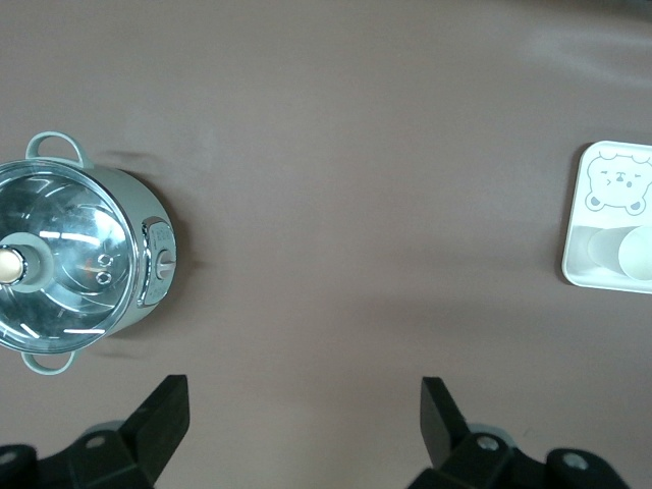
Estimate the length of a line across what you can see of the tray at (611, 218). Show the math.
Actual size ≈ 22.5 cm
Edges: (606, 141), (606, 288)
Apparent size = 288 - 141 = 147 px
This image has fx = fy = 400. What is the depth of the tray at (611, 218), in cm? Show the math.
Distance = focal length × actual size / apparent size = 400 × 22.5 / 147 = 61.2 cm
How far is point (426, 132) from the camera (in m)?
0.59
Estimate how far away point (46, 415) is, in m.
0.64
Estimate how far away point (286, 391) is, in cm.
63.6
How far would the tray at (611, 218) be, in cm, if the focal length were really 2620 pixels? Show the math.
Distance = focal length × actual size / apparent size = 2620 × 22.5 / 147 = 401.0 cm
